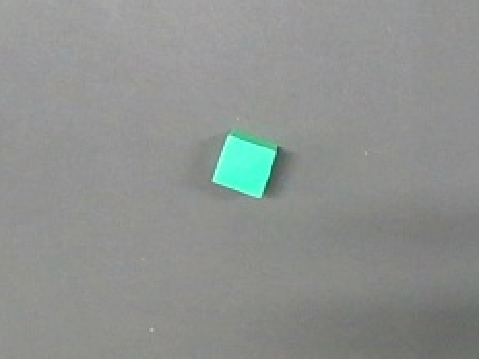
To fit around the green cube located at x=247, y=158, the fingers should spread 37 millimetres.
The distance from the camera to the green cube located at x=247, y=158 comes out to 544 millimetres.
